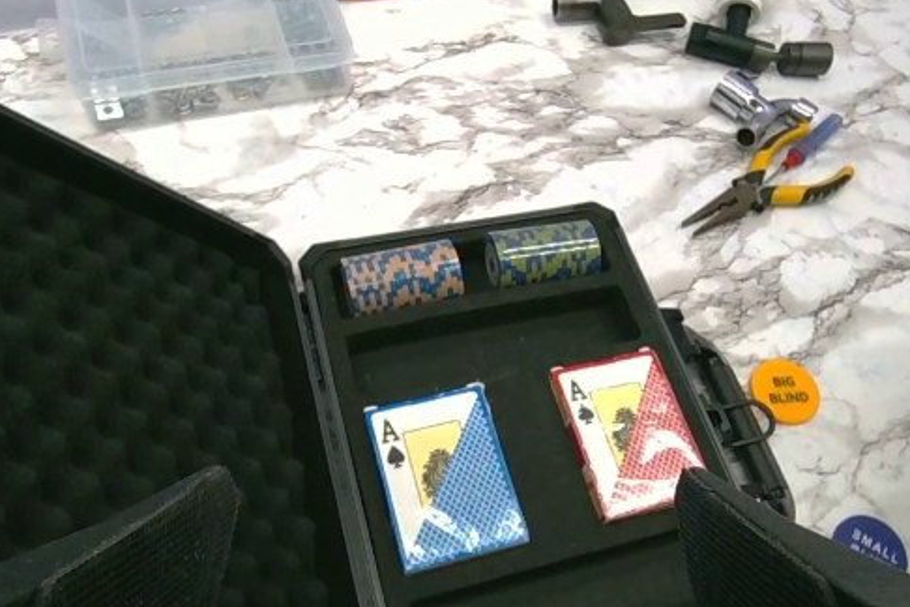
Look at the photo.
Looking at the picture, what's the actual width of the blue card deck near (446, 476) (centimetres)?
~6.3 centimetres.
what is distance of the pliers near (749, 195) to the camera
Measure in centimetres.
~57.0 centimetres.
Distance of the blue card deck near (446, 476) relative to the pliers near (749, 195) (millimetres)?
~353 millimetres.
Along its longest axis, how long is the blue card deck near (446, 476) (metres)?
~0.089 metres.
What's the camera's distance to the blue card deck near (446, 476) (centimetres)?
~38.2 centimetres.
